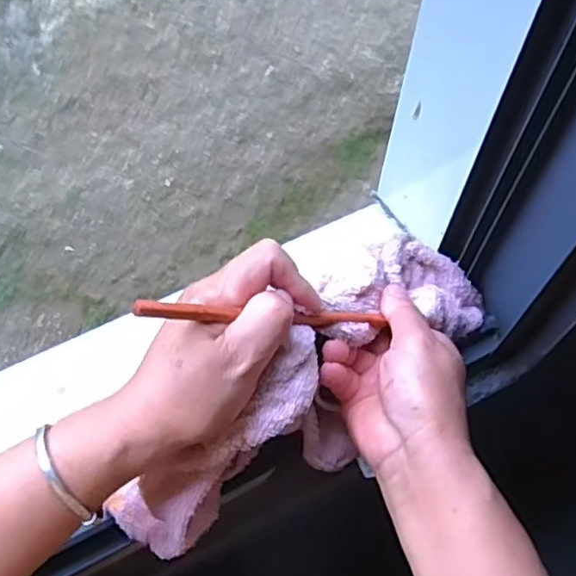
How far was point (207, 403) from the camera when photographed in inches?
10.84

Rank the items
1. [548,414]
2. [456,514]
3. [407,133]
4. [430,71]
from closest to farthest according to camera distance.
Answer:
[456,514], [430,71], [407,133], [548,414]

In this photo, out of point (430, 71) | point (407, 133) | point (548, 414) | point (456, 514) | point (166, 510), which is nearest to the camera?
point (456, 514)

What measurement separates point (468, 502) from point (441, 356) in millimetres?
75

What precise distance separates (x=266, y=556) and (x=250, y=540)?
2.4cm

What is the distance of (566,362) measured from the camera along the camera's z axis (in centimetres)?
151.4

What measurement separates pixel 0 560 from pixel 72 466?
0.169ft

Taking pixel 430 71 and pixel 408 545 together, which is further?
pixel 430 71

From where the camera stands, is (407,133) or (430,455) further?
(407,133)

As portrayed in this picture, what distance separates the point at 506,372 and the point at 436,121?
18.2 cm

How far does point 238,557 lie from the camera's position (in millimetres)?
616

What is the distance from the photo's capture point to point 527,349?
16.19 inches

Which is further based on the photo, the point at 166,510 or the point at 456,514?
the point at 166,510

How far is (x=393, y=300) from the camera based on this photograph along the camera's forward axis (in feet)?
1.195

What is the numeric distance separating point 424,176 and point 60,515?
0.319m

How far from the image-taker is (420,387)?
313mm

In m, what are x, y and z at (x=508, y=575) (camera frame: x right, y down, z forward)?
(0.102, 0.133, 0.278)

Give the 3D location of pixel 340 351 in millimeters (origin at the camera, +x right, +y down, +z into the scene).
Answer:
(29, 36, 337)

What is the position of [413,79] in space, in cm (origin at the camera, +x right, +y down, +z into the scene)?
(7.9, -13.0, 38.8)

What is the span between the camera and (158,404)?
0.901ft

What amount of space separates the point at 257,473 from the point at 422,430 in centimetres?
12.1

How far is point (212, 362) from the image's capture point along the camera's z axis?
0.900 feet

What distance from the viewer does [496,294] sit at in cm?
42.1
